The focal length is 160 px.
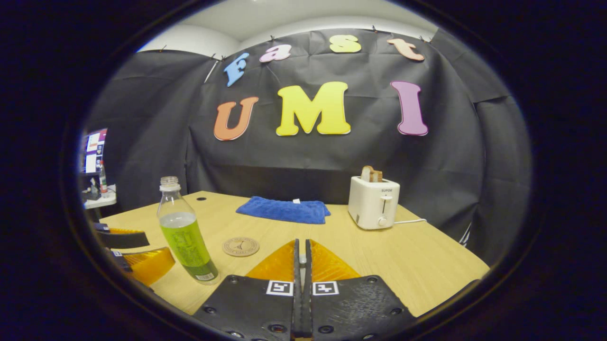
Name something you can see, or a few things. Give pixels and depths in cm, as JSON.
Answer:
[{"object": "coaster", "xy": [240, 246], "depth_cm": 30.4}]

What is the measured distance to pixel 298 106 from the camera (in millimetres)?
686

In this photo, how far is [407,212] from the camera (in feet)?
1.72

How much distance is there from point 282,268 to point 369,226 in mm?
401

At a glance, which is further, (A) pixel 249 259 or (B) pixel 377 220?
(B) pixel 377 220

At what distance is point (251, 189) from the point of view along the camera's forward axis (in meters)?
0.78

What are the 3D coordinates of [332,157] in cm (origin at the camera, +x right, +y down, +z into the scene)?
(12.0, -8.8, 65.7)

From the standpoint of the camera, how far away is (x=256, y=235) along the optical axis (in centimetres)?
38.0

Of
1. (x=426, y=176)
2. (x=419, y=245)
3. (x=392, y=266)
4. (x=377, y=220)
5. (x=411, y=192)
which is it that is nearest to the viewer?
(x=392, y=266)

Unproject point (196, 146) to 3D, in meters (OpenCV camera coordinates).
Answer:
(-0.787, -0.234, 0.862)

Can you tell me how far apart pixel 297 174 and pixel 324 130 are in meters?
0.26

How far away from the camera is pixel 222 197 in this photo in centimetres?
73.3

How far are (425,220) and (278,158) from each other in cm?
72.4

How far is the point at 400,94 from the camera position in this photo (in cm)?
48.5

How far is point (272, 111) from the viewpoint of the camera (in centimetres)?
72.9

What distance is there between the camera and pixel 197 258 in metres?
0.14

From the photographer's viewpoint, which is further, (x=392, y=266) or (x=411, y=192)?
(x=411, y=192)

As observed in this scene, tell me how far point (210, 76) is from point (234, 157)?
99.8 centimetres
